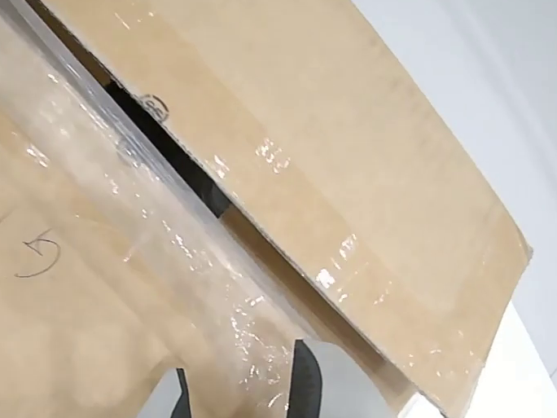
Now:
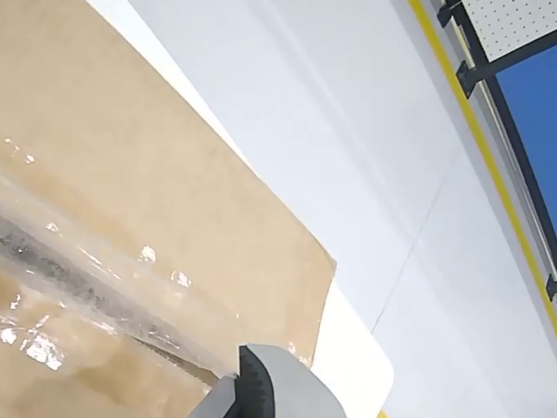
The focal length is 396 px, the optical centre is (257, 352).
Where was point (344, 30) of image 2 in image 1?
[555, 49]
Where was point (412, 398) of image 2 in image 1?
out of view
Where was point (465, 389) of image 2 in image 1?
out of view
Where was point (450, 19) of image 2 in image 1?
out of view
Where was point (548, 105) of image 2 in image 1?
out of view
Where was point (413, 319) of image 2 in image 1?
out of view
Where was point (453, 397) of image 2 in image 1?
out of view
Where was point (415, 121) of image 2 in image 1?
out of view
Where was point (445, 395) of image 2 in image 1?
out of view
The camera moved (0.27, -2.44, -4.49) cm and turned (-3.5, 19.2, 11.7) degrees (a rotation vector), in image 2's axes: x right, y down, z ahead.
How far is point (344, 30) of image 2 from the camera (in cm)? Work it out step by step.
Same point in image 1: (555, 49)
Lens distortion: too large to triangulate
Depth ≈ 134.7 cm
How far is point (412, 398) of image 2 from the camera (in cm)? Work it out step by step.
Same point in image 1: out of view, so can't triangulate
Depth ≈ 149.6 cm
